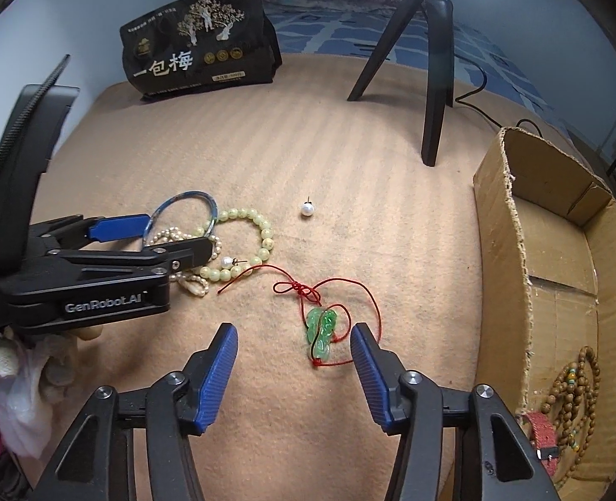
whether point [454, 434] is farther from the viewer than point [141, 200]
no

Which has the larger depth value, point [215, 166] or point [344, 305]?
point [215, 166]

Quick one: depth of the jade pendant near [320, 333]? (Unit: mm)
136 mm

How far is the jade pendant near [320, 333] located from point [344, 305]? (Unit: mm)
21 mm

If you stretched a string from point [215, 166] straight to point [462, 227], how long would it be? (Unit: mm)
208 mm

I need to know: is point [253, 253] over 300 mm from the camera?
no

i need the depth for point [462, 227]
(Unit: mm)
163 mm

How far does point [90, 236] lie from the point of view of this shot? (Unit: mm)
139 mm

